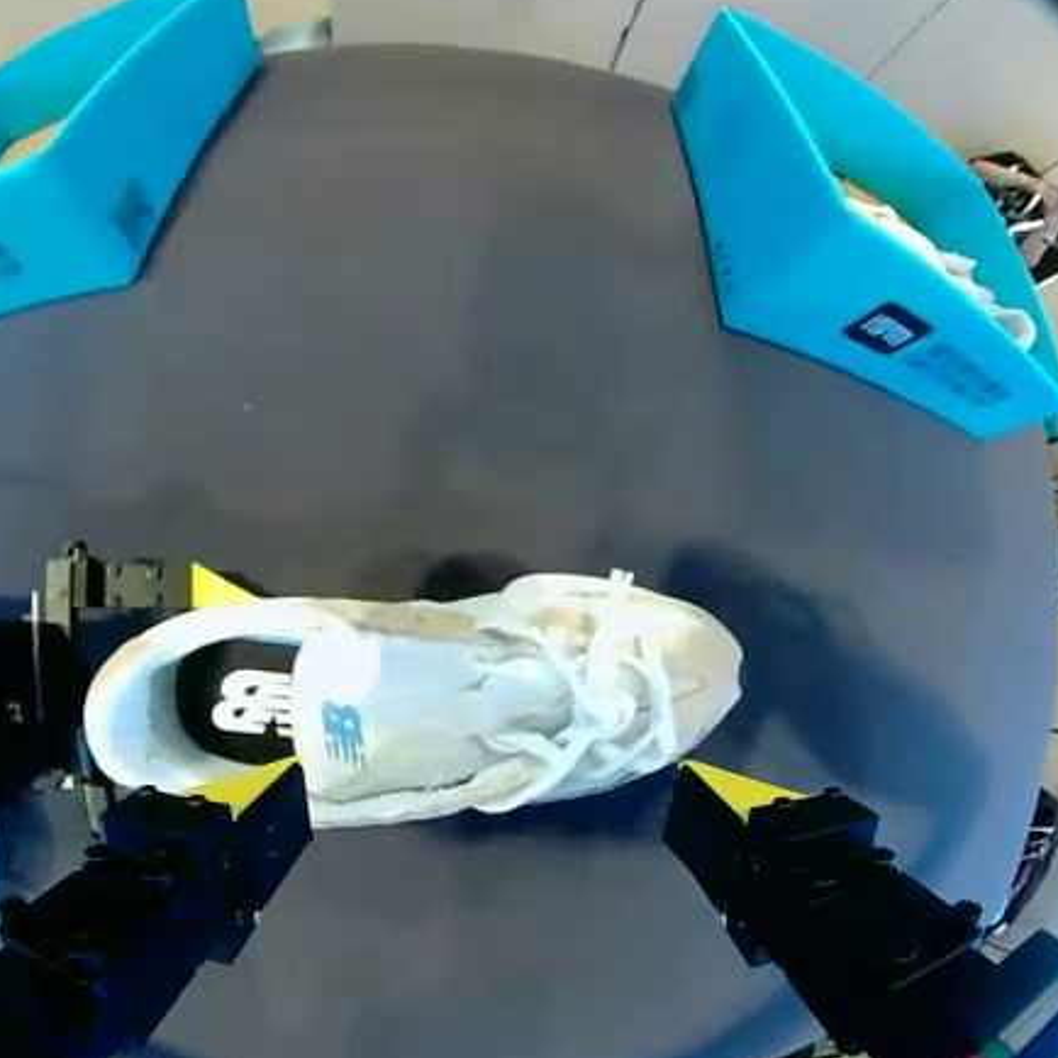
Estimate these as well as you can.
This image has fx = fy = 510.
> If the gripper were directly over the white tongue near (391, 713) but should be over the shoebox near (900, 337), which way should it shift to correct the error, left or right?
1) left 2) right
2) right
> Would pulling the white sneaker near (552, 688) toward the insole near (232, 683) mean dragging it to the left in the image?
1) yes 2) no
1) yes
> From the viewpoint of someone looking back toward the camera, is the white sneaker near (552, 688) left of the white tongue near (391, 713)?
1) yes 2) no
1) yes
> A cursor meant for the insole near (232, 683) was placed on the shoebox near (900, 337) by mistake. Which direction, as seen in this photo, corrects it: right or left?
1) right 2) left
2) left
> Which of the shoebox near (900, 337) or the insole near (232, 683) sits with a smaller gap to the image's lower border?
1) the shoebox 2) the insole
2) the insole
